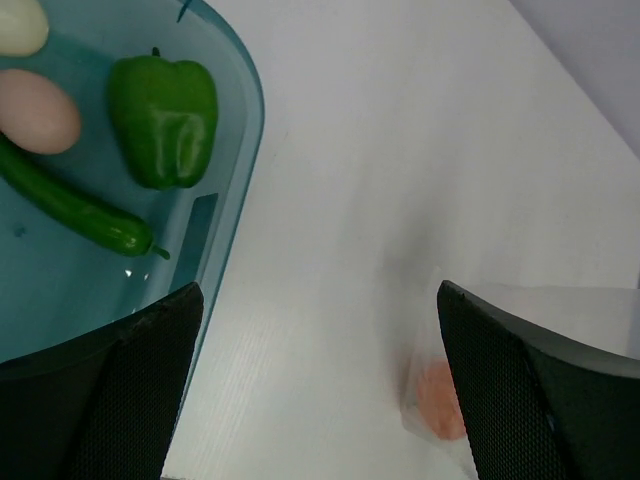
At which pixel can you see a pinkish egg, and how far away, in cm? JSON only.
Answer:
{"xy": [38, 110], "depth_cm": 25.1}

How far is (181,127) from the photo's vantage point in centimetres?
27.0

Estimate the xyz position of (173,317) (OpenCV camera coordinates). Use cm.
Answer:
(-4.6, 2.4, 12.0)

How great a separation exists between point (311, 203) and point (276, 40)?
0.163 meters

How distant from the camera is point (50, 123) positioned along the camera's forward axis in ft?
0.831

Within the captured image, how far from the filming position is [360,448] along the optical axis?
426 millimetres

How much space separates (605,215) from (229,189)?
0.733 metres

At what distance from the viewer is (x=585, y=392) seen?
0.065 meters

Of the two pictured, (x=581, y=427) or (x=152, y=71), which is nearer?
(x=581, y=427)

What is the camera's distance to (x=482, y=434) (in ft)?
0.353

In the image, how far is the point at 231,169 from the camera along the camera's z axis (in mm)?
277

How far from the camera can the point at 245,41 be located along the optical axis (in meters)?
0.364

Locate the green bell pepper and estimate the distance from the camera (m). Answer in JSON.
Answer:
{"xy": [165, 105], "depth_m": 0.261}

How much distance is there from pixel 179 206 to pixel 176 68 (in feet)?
0.363

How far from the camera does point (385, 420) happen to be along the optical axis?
0.444 metres

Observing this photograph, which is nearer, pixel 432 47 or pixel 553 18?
pixel 432 47

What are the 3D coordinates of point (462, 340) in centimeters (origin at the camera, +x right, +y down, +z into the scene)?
(4.5, 3.2, 12.3)

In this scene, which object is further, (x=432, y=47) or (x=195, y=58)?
(x=432, y=47)

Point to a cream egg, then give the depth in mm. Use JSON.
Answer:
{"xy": [20, 25], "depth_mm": 251}

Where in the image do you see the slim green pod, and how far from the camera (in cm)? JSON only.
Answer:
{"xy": [75, 205], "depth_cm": 26.9}

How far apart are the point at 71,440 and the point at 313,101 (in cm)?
37.4
